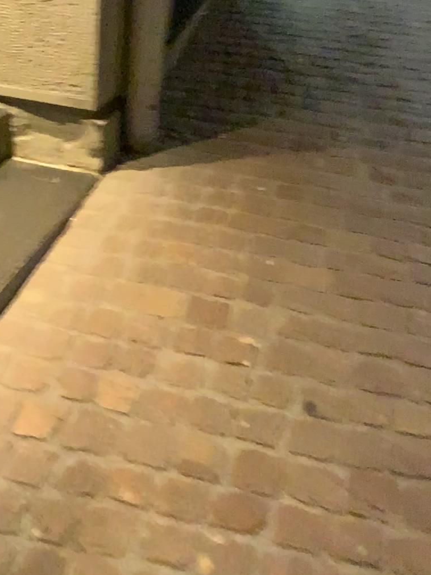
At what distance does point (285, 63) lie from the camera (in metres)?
3.53

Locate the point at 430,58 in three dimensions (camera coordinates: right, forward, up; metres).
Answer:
(0.89, 3.72, 0.94)

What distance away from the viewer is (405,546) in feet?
5.48

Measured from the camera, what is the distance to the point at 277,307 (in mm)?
2207

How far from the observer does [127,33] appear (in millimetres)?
2676

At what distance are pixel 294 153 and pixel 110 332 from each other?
42.8 inches

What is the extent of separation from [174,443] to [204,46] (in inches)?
86.5

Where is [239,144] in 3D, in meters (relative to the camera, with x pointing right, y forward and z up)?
(0.08, 2.90, 0.46)

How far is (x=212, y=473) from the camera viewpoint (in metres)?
1.75

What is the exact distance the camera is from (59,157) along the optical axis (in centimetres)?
264

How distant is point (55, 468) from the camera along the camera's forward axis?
1714 mm

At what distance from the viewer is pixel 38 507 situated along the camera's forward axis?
64.5 inches

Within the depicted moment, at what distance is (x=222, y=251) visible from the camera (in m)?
2.38

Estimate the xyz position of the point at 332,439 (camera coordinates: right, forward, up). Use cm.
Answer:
(23, 186, -30)
